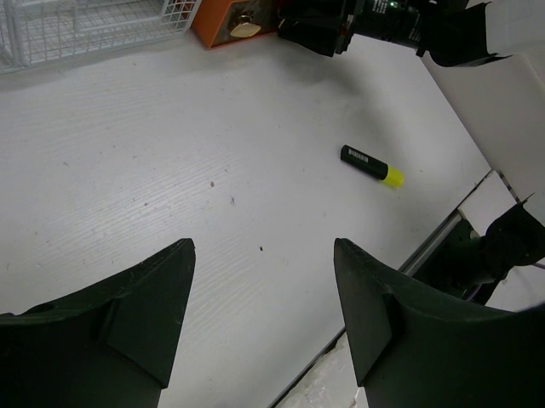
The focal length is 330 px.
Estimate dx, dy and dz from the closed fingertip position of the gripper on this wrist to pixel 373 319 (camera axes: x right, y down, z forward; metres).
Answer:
(0.032, 0.013, -0.060)

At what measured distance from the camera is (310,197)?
16.05 inches

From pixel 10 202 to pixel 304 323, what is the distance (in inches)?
11.08

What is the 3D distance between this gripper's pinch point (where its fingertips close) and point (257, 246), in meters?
0.201

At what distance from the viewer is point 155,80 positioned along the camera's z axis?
355 millimetres

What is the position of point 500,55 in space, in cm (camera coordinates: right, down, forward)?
(25.4, -17.3, 37.2)

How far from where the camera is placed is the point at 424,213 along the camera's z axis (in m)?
0.511

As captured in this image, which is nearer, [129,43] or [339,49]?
[129,43]

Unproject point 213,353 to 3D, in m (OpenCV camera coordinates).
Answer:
(-0.054, 0.127, 0.292)

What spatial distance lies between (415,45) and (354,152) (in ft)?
0.516

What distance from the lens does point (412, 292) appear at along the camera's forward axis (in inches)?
3.25

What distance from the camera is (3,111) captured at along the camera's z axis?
0.900 ft

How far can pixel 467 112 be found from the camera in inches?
26.36

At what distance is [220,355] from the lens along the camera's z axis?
0.294 m

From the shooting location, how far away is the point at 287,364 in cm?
32.2

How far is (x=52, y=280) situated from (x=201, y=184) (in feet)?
0.500

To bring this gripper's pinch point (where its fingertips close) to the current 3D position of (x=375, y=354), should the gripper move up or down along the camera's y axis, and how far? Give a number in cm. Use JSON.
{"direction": "down", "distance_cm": 2.3}

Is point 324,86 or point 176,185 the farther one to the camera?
point 324,86

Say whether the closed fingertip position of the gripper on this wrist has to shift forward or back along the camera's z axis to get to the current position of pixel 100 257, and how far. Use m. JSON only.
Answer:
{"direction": "forward", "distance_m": 0.124}

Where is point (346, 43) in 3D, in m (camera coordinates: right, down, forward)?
(0.097, -0.224, 0.449)

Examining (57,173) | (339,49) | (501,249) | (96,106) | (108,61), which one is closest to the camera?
(57,173)

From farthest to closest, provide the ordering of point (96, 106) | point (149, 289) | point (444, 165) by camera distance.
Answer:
point (444, 165) → point (96, 106) → point (149, 289)

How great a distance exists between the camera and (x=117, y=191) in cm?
29.8

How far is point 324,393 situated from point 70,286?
25.2 cm

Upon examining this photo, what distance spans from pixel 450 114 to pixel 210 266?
1.949 feet

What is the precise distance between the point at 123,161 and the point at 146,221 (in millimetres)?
61

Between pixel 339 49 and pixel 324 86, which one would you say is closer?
pixel 339 49
